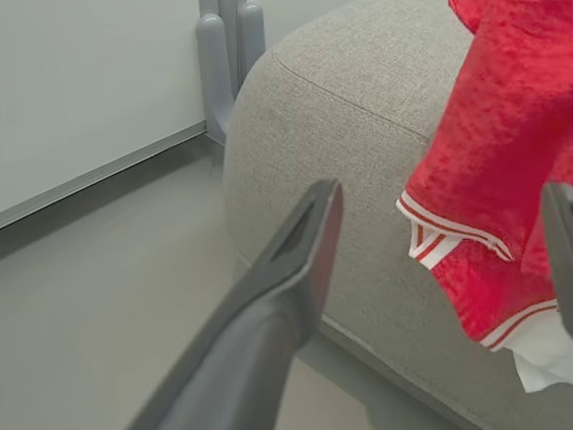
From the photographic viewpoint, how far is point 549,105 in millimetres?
187

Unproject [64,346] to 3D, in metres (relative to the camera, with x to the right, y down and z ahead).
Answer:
(-0.222, 0.134, 0.598)

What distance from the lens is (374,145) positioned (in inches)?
14.04

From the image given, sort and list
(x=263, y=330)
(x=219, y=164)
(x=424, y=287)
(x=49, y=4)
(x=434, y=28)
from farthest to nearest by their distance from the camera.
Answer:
(x=219, y=164) > (x=49, y=4) > (x=434, y=28) > (x=424, y=287) > (x=263, y=330)

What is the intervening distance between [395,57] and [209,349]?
13.92 inches

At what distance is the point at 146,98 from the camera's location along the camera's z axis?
2.247 feet

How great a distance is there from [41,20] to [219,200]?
311 mm

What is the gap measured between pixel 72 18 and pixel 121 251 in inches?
10.97

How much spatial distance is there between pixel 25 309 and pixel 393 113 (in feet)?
1.582

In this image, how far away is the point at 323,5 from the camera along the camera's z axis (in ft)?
2.682

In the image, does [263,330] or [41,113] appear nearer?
[263,330]

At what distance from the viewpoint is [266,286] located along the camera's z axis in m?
0.081

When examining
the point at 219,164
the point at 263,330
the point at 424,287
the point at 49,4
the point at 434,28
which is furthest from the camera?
the point at 219,164

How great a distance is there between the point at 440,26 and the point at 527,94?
0.248 meters

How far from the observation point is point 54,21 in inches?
21.88

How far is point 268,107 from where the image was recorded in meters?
0.416

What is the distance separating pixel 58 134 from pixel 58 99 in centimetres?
4.3

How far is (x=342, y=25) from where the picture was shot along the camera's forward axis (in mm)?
426

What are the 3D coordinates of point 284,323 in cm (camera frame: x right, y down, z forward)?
(0.0, 1.6, 7.9)

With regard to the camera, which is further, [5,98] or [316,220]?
[5,98]

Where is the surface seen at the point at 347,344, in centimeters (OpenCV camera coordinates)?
(6.0, 12.5, 49.2)

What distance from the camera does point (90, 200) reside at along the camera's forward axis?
757mm

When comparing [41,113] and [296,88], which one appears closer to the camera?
[296,88]
